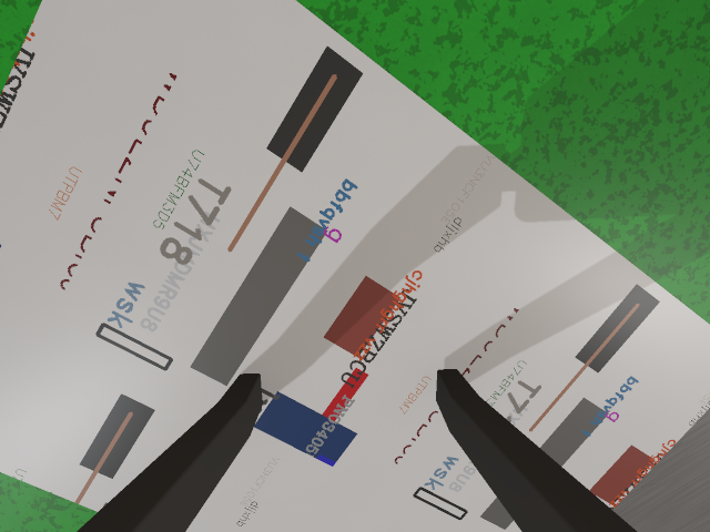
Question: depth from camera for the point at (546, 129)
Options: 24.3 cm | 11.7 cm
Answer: 11.7 cm

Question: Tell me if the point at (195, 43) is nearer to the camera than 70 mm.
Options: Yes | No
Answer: No

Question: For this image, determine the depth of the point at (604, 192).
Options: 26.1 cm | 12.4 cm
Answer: 12.4 cm

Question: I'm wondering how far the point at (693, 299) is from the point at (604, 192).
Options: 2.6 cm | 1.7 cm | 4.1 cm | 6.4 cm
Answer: 6.4 cm

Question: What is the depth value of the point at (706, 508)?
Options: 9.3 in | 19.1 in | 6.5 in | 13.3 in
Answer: 6.5 in

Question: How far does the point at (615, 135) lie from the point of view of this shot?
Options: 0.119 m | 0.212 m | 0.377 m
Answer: 0.119 m

